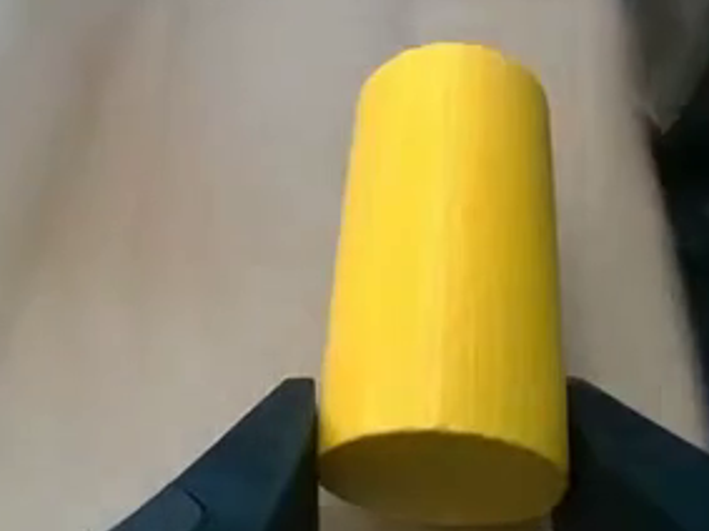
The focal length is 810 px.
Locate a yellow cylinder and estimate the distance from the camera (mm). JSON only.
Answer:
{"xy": [444, 276], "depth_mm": 89}

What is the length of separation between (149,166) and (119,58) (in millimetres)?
35

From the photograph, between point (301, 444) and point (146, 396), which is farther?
point (146, 396)

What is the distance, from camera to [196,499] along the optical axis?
7.1 cm

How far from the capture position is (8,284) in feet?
0.46

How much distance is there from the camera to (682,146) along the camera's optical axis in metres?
0.14

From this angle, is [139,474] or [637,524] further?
[139,474]

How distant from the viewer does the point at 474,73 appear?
0.355 ft

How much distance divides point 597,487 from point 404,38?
0.12m

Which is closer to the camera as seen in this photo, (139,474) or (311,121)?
(139,474)

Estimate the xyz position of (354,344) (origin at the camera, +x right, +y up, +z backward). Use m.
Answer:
(0.000, -0.009, -0.088)

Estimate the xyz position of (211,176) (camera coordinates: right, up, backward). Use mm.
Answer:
(-27, 17, -155)

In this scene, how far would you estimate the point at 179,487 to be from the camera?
73 mm

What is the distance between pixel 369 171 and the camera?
10.3 cm

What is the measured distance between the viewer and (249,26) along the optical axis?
182mm

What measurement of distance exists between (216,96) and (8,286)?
5.8 centimetres

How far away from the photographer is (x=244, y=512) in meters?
0.07

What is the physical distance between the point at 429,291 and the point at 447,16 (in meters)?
0.11
